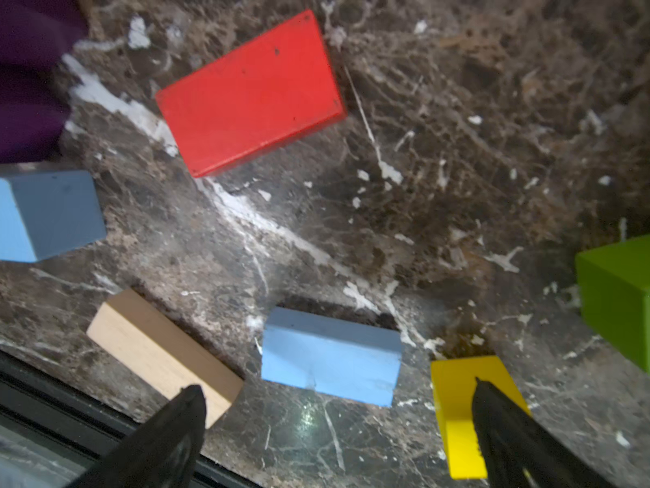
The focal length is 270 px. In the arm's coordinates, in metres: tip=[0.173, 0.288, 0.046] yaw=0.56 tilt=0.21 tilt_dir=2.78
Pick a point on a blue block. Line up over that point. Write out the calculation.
Blue block: at (332, 356)
Spot straight below the gripper: (346, 353)
Offset right in the picture: about -0.006 m
Offset up in the picture: about -0.002 m
Picture right, in the arm's axes = (cos(yaw), sin(yaw)) = (cos(0.56), sin(0.56)) = (0.847, 0.531)
Picture up, in the arm's axes = (-sin(yaw), cos(yaw)) = (-0.531, 0.847)
Move = offset right * picture right + offset up * picture up = -0.006 * (0.847, 0.531) + (-0.002) * (-0.531, 0.847) = (-0.004, -0.005) m
Goal = tip + move = (0.173, 0.288) + (-0.004, -0.005) = (0.169, 0.283) m
Length of the move = sqrt((-0.004)^2 + (-0.005)^2) = 0.006 m
Lined up to begin with (within 0.02 m)? 0.006 < 0.02, so yes
